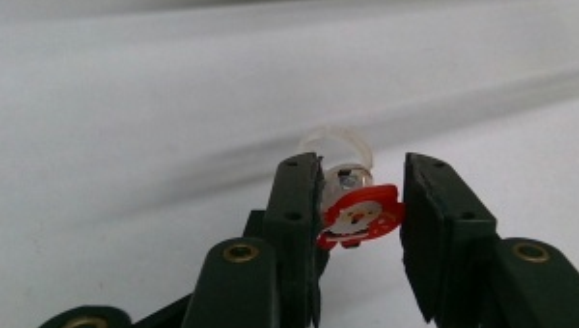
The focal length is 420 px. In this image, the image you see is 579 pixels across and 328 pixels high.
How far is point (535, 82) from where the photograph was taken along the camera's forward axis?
19.4 centimetres

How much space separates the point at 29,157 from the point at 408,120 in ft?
0.43

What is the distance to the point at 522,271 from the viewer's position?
54 mm

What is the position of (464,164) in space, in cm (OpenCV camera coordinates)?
(7.2, 0.0, 16.6)

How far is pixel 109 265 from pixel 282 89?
0.271ft

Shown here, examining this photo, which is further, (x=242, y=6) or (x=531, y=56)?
(x=531, y=56)

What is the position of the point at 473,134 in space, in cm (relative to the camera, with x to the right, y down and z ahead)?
(7.9, -1.3, 17.3)

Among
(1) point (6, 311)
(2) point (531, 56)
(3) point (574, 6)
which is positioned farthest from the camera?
(3) point (574, 6)

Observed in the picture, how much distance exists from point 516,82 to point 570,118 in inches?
1.32

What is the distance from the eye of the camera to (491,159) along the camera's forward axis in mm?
171

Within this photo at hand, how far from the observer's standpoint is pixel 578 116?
7.61 inches

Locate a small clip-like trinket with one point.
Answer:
(358, 215)

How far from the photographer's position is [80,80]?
14.2 cm

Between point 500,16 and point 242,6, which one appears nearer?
point 242,6

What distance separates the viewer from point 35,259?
4.75 inches

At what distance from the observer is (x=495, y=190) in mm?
166

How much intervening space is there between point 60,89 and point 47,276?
0.06m

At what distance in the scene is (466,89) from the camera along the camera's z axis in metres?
0.18
